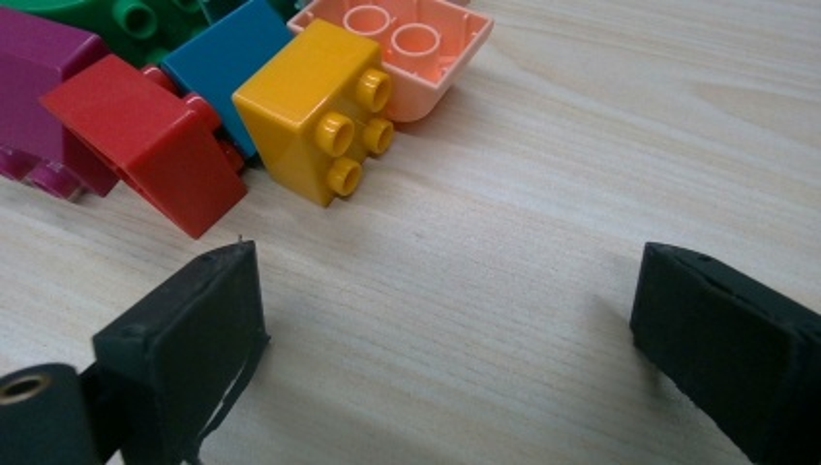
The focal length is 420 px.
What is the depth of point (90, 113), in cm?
9.0
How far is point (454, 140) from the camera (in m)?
0.126
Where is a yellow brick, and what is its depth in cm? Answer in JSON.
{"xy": [310, 117], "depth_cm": 8.8}
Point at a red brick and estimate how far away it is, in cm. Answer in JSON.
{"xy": [146, 136], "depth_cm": 8.7}
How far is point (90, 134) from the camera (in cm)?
8.7
